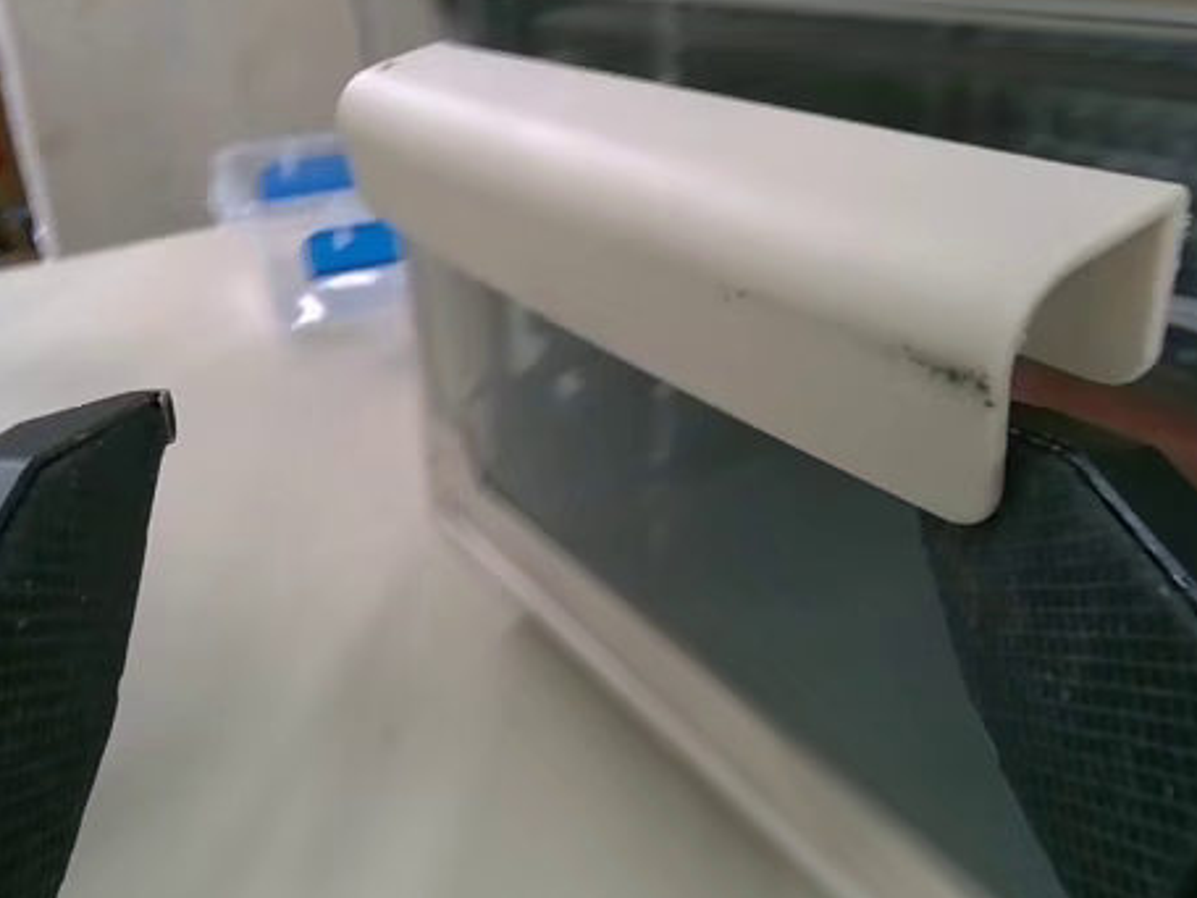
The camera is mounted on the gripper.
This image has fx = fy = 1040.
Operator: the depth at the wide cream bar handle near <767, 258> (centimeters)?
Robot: 9.6 cm
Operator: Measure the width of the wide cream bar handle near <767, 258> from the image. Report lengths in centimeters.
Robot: 3.7 cm
